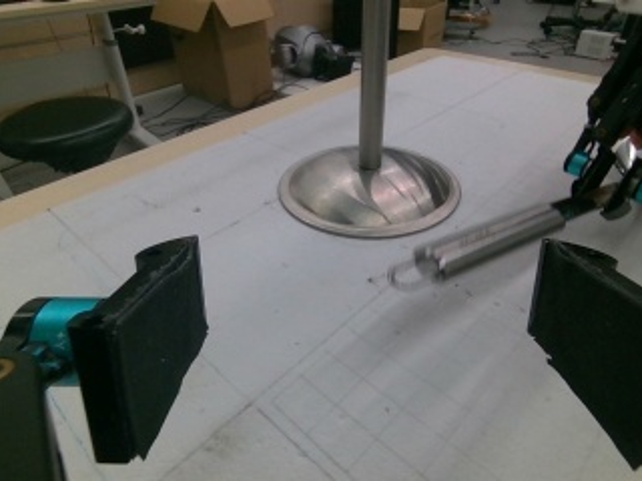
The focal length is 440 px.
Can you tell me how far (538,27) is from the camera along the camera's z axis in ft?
11.711

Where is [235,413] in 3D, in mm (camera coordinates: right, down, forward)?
(-40, 81, 204)

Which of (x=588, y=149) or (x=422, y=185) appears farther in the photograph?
(x=422, y=185)

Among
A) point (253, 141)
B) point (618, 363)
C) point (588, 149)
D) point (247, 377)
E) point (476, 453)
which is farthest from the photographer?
point (253, 141)

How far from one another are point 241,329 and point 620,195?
25.1 centimetres

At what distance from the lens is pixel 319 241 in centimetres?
31.0

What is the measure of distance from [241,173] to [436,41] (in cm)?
277.1

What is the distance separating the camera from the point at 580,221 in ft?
1.055

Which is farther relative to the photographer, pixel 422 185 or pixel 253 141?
pixel 253 141

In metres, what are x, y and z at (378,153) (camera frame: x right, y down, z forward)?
(0.047, -0.072, 0.359)

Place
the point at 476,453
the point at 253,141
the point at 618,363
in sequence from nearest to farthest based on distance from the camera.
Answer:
the point at 618,363 → the point at 476,453 → the point at 253,141

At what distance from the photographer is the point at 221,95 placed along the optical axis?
2.301 m

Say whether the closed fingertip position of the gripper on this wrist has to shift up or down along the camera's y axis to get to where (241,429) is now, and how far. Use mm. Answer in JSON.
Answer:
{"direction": "down", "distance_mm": 78}

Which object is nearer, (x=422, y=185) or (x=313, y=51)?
(x=422, y=185)

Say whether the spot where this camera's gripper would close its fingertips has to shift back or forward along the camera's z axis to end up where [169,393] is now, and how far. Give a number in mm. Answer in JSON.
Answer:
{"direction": "back", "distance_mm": 29}

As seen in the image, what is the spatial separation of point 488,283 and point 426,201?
9.3cm

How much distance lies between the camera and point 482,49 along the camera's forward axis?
306.8cm

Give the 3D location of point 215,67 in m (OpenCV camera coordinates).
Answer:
(-0.534, -0.881, 2.209)

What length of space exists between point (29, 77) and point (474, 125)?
6.211 ft

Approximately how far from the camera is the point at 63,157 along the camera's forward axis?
100.1 centimetres

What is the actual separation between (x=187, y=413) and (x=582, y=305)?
0.181m

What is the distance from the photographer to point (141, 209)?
0.350m

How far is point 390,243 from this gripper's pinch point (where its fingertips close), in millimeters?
196

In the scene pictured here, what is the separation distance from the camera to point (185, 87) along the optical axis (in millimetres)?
2487

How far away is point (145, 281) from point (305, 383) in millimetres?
152

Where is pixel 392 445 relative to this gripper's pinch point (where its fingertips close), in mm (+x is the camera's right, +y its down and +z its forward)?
(20, 82, 75)

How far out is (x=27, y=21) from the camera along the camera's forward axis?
3.989 ft
